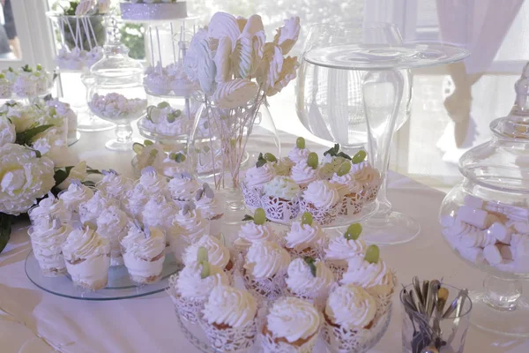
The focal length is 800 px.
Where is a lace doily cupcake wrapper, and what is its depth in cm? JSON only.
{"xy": [230, 336], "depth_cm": 98.1}
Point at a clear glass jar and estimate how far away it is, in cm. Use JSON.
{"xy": [118, 90], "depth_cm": 179.5}
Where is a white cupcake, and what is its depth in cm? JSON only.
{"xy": [87, 258], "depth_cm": 114.4}
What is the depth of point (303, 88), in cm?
148.9
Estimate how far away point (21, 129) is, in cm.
144.9
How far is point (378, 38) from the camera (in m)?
1.38
